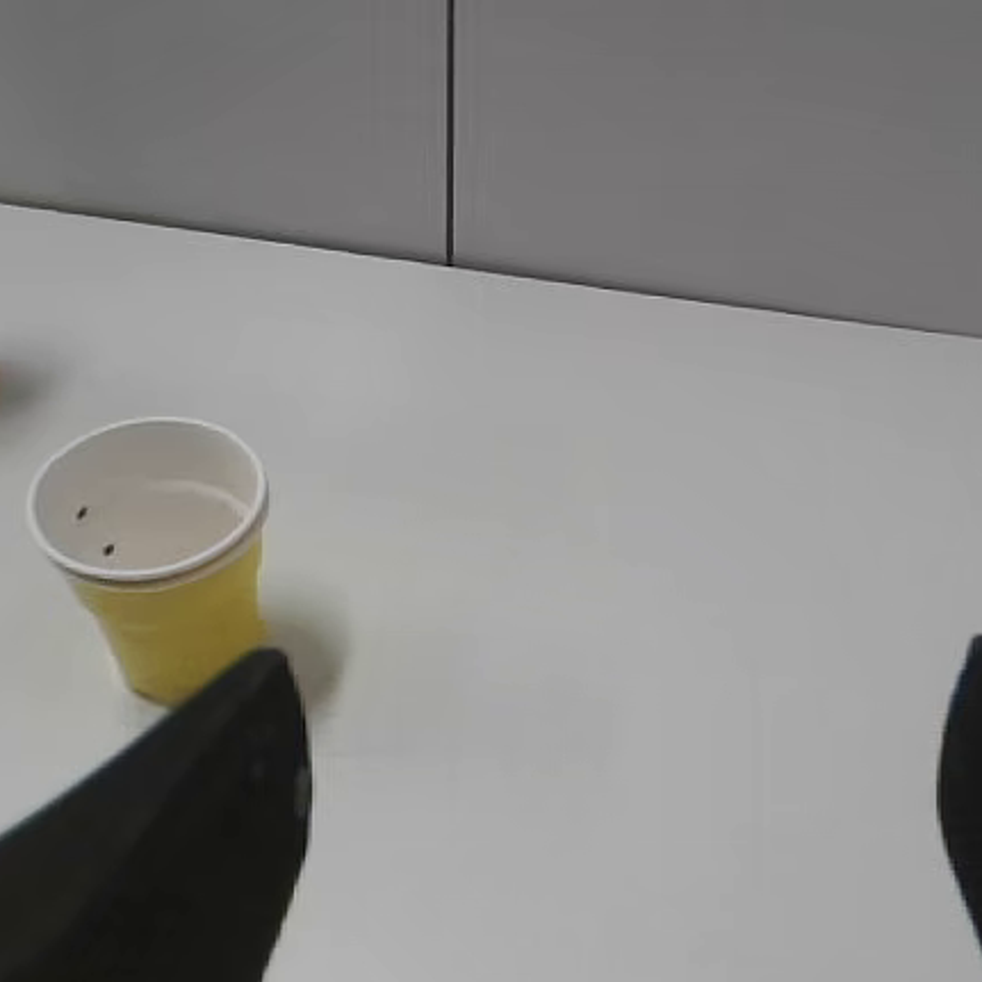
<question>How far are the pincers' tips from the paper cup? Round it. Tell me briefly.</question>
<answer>Close to 0.32 m.</answer>
